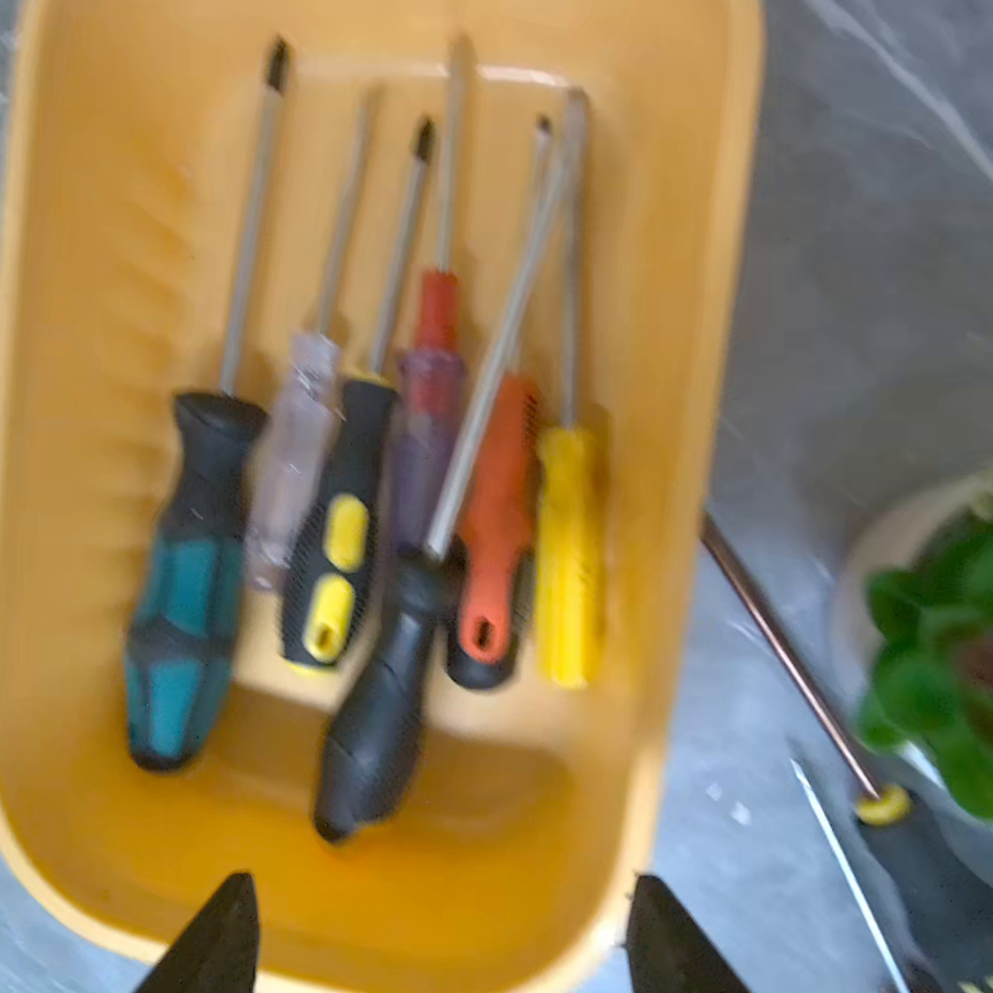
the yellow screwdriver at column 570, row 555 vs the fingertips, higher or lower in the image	higher
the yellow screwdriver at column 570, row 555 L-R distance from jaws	4.0 cm right
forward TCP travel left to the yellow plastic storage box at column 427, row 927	5.1 cm
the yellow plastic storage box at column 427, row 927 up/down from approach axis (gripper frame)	8.0 cm down
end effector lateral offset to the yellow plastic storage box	0.2 cm right
